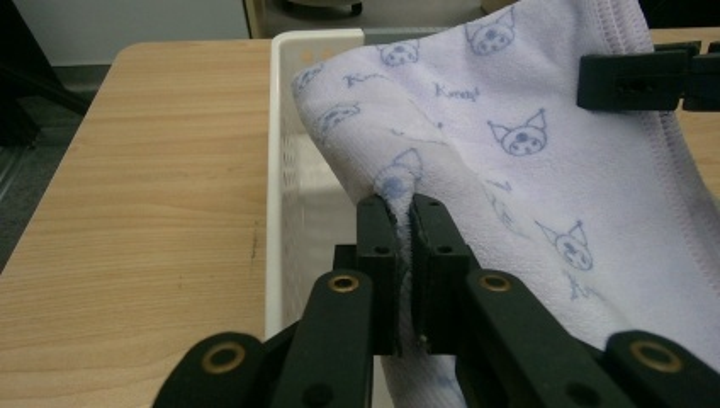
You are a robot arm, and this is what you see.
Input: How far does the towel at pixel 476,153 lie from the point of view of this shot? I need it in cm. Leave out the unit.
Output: 17.9
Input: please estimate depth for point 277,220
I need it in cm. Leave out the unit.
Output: 15.5
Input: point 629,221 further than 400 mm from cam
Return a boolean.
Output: False
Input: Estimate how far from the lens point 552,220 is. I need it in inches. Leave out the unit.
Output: 6.6
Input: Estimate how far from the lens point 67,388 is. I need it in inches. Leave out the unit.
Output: 7.2
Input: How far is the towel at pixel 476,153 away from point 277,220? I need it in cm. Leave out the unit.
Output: 10.0
